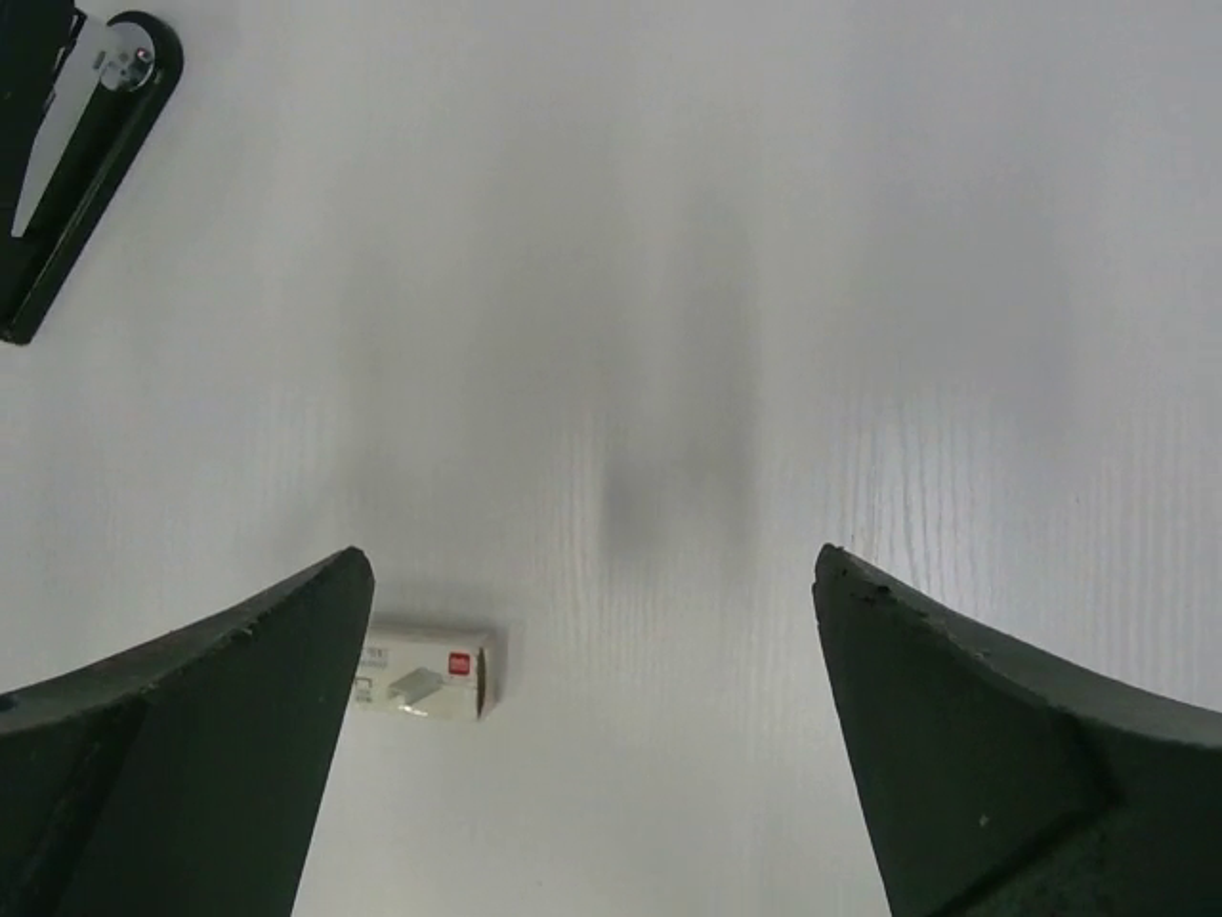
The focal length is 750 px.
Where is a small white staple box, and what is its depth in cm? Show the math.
Pixel: (426, 673)
Endpoints: (421, 714), (426, 630)
Size in pixels = √((426 - 421)² + (714 - 630)²) = 84 px
True size ≈ 3.2 cm
Distance from the camera = focal length × true size / size in pixels = 750 × 3.2 / 84 = 28.6 cm
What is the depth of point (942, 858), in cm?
9.4
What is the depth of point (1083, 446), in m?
0.259
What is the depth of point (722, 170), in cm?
27.7
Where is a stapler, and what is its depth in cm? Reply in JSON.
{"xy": [86, 85], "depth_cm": 28.8}
